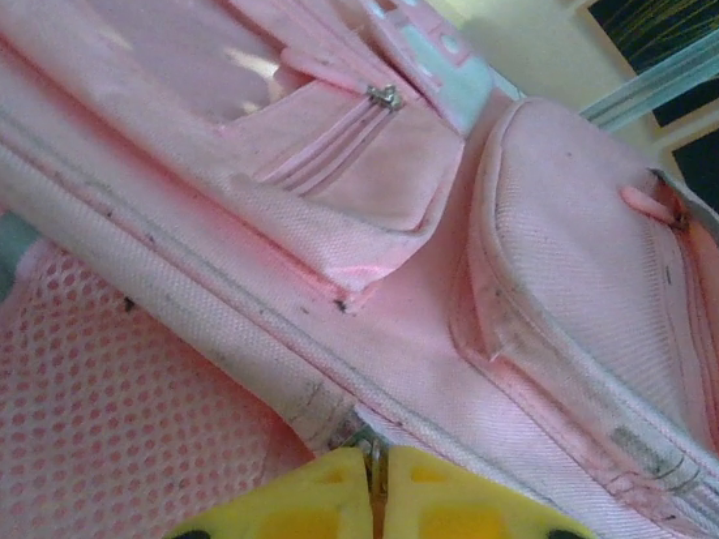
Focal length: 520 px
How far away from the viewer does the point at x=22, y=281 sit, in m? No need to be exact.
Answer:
The camera is 0.11 m from the point at x=22, y=281.
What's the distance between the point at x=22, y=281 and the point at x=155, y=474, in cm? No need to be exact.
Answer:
Straight line: 5 cm.
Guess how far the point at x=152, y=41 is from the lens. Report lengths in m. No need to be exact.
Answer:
0.16 m or so.
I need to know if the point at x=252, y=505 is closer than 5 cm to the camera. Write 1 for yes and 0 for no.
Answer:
0
